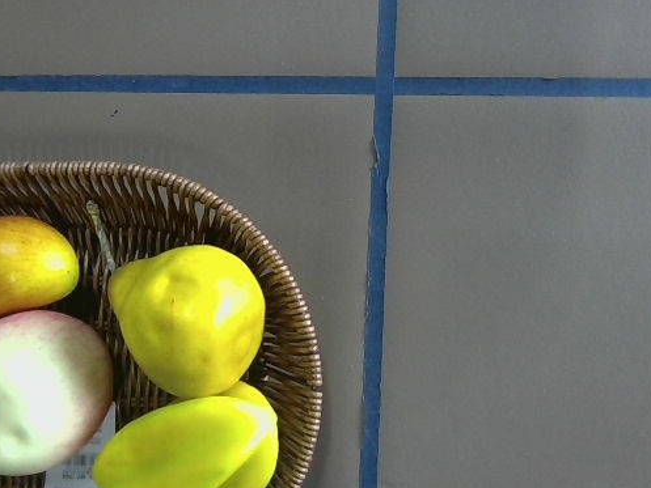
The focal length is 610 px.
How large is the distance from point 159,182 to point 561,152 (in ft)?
0.706

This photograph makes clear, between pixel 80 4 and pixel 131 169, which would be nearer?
pixel 131 169

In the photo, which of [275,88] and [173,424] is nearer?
[173,424]

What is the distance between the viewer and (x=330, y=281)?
0.347 m

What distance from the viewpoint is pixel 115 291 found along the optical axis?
1.004ft

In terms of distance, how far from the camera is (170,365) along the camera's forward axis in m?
0.275

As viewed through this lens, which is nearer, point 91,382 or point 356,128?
point 91,382

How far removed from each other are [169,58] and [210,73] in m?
0.026

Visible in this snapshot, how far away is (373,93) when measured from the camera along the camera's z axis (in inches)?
13.37

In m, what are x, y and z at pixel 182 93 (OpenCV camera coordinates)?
(-0.084, -0.088, 0.352)

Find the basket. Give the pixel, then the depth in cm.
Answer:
(286, 309), 31.4 cm

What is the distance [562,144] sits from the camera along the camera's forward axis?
1.078 feet

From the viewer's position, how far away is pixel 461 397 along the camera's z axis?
343 millimetres

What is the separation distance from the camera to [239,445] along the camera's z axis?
0.938 ft

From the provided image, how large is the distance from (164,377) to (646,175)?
0.269 meters

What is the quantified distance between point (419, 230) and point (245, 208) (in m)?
0.101

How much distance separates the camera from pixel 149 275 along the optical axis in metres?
0.283

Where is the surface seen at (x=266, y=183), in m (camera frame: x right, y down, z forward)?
(-0.034, -0.035, 0.349)
